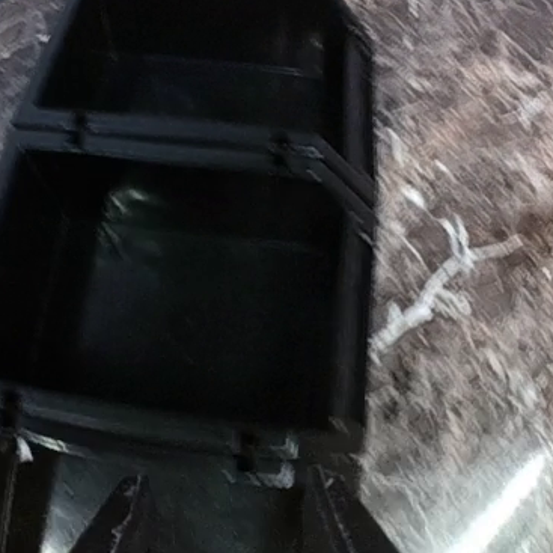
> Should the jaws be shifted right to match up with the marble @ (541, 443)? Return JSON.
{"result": true}
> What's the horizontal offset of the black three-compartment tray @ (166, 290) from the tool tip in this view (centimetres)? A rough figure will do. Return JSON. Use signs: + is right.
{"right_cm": -3}
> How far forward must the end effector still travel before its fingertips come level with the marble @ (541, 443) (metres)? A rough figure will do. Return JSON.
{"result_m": 0.10}
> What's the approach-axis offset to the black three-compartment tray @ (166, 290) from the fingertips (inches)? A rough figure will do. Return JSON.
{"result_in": 7}
